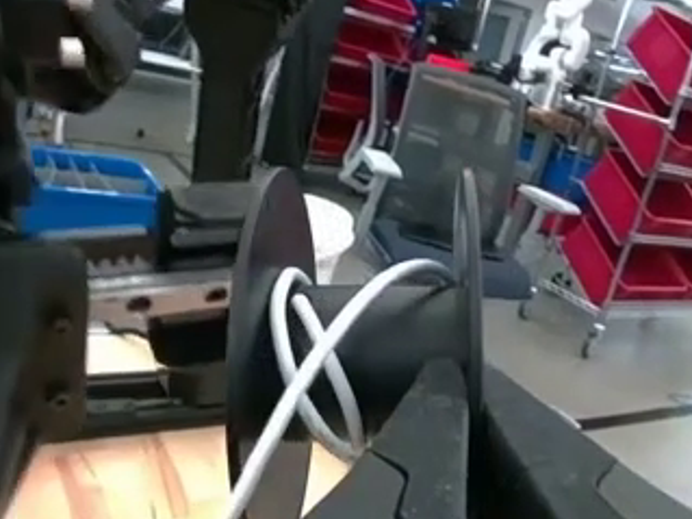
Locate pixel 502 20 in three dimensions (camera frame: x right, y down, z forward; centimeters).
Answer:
(119.7, -181.4, 529.9)

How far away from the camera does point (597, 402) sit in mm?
2751

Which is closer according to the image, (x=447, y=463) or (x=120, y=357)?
(x=447, y=463)

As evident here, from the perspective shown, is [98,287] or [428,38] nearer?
[98,287]

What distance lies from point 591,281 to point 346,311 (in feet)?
10.983

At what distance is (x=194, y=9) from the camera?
493 mm

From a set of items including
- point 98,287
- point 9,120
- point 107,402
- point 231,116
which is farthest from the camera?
point 107,402

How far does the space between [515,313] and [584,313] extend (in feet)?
1.438

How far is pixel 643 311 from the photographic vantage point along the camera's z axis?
3325mm

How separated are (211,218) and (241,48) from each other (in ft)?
1.147

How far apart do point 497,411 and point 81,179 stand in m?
2.086

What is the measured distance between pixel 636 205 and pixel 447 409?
10.719 ft

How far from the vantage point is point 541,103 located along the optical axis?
345.6 cm

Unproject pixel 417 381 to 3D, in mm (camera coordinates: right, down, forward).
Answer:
(10, 17, 95)

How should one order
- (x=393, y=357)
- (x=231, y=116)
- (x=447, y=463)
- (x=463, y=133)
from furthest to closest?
(x=463, y=133) → (x=231, y=116) → (x=393, y=357) → (x=447, y=463)

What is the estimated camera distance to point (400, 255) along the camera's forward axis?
222.7cm

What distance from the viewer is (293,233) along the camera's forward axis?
0.447 ft

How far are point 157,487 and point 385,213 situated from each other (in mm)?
2052

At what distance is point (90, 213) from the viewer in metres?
1.925

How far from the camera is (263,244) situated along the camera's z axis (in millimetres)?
123

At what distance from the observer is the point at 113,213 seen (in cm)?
195.2

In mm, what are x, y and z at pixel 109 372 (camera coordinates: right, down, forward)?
(-220, 106, 675)

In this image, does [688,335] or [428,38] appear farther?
[428,38]
